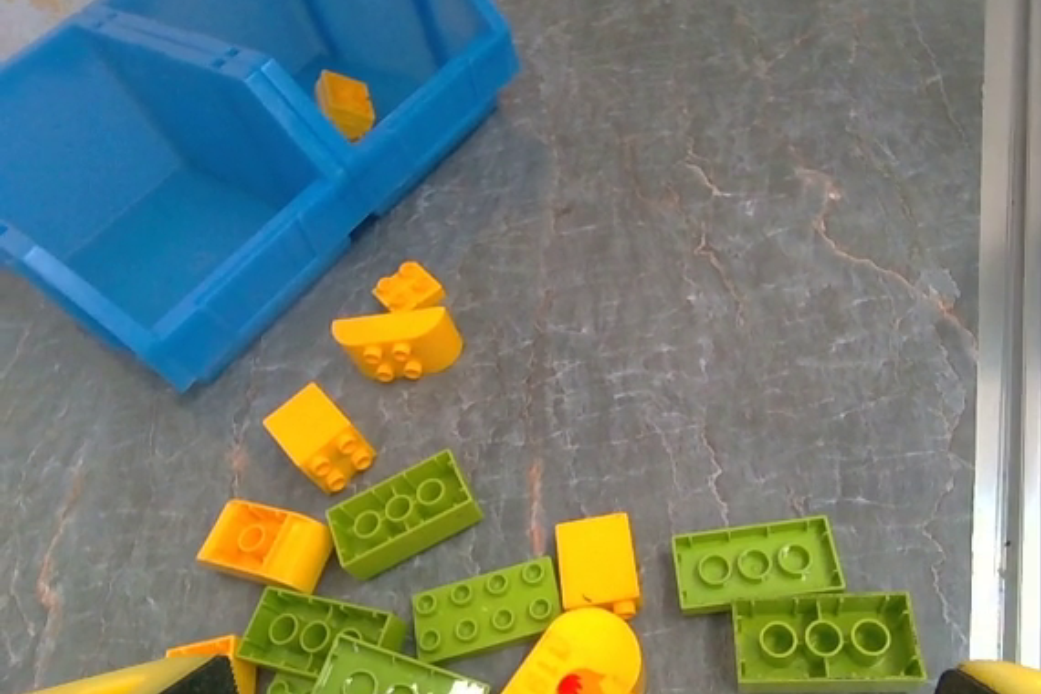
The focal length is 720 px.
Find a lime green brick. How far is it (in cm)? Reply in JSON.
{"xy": [494, 610], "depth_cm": 30.2}
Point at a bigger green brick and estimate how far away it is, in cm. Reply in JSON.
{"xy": [780, 559], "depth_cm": 28.8}
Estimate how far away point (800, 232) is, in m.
0.393
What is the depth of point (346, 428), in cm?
34.4
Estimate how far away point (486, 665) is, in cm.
30.0
